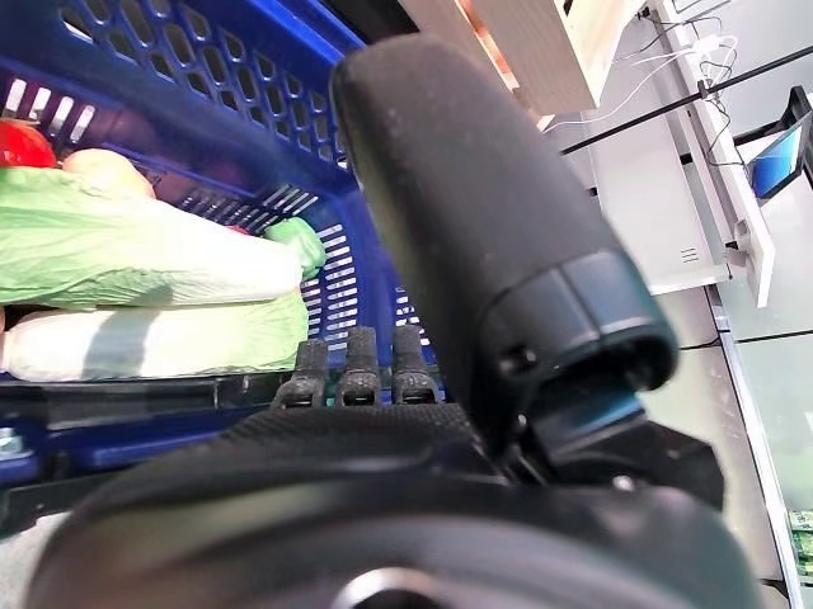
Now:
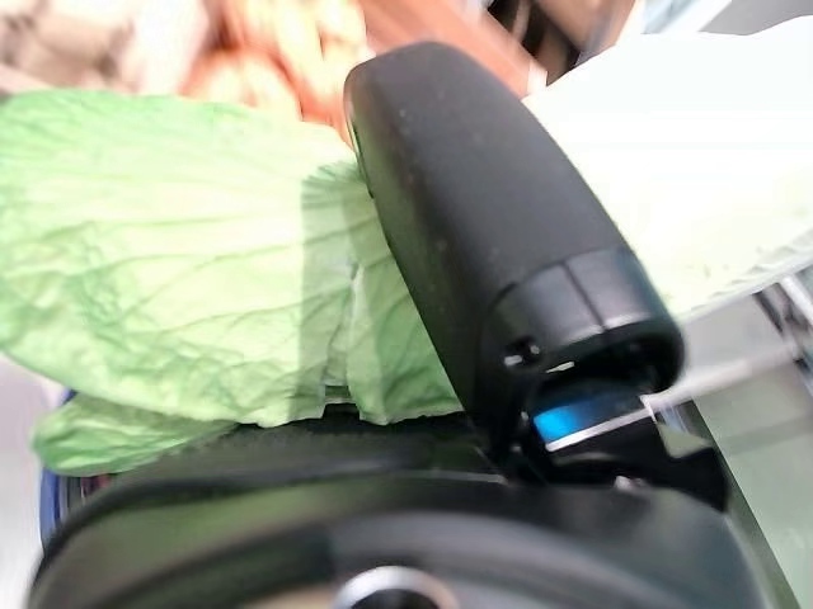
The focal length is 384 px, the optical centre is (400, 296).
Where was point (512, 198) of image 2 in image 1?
moved
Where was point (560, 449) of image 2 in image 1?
moved
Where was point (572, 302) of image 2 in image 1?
moved
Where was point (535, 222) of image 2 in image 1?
moved
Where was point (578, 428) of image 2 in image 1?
moved
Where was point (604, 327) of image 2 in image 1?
on the gripper
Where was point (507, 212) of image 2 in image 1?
moved
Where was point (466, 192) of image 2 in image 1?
moved
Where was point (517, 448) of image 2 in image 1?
on the gripper
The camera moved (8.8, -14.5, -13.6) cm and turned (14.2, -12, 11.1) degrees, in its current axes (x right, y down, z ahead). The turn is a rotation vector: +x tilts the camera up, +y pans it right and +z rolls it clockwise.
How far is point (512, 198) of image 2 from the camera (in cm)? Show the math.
Match in image 1: it moved, so can't triangulate
Depth ≈ 6.0 cm
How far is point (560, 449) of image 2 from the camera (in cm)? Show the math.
Match in image 1: it moved, so can't triangulate
Depth ≈ 5.4 cm
